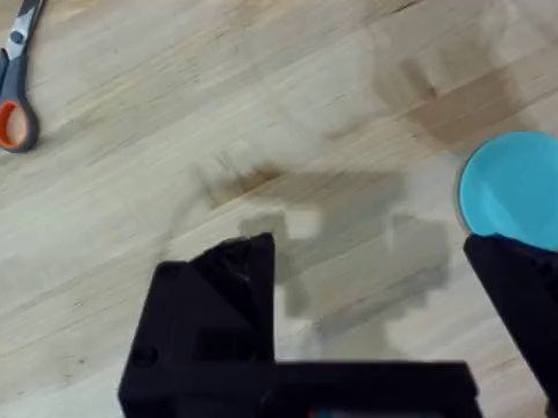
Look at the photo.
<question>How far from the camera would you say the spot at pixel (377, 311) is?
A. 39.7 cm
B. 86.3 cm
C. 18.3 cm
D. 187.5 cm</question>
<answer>A</answer>
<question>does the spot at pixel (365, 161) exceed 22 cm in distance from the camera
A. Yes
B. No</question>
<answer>A</answer>
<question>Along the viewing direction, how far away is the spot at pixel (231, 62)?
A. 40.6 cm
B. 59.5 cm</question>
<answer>A</answer>
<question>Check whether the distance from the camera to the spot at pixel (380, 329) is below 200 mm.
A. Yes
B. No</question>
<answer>B</answer>
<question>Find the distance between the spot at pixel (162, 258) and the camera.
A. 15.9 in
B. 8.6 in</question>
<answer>A</answer>
